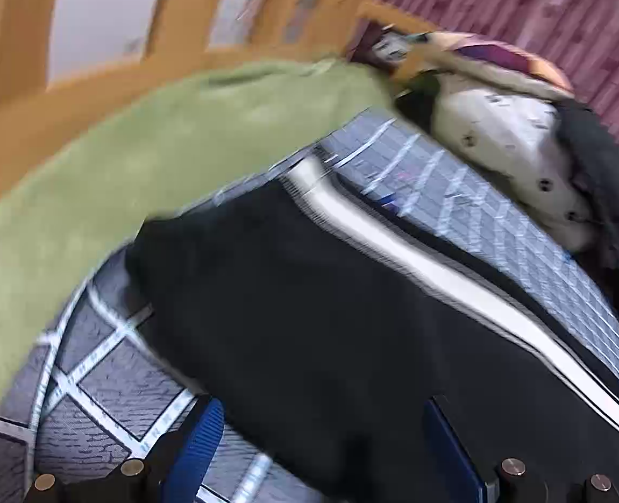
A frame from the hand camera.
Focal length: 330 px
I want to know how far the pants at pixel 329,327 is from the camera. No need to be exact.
18 centimetres
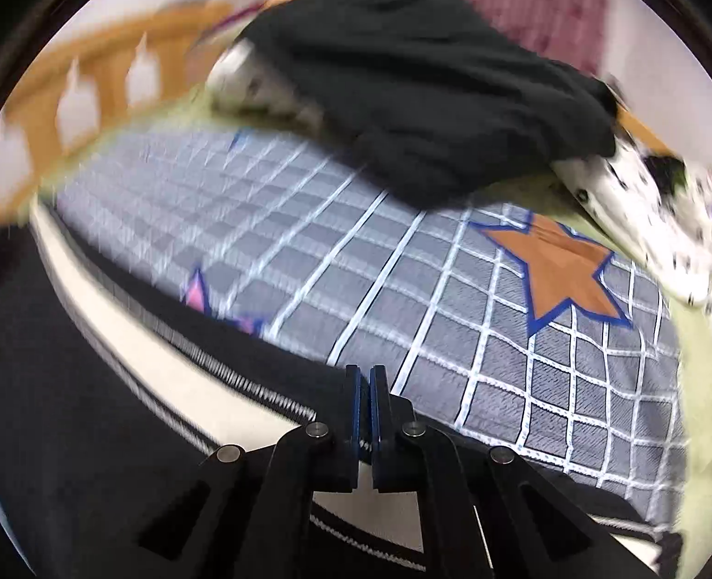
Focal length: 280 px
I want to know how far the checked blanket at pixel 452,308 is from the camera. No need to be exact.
20 centimetres
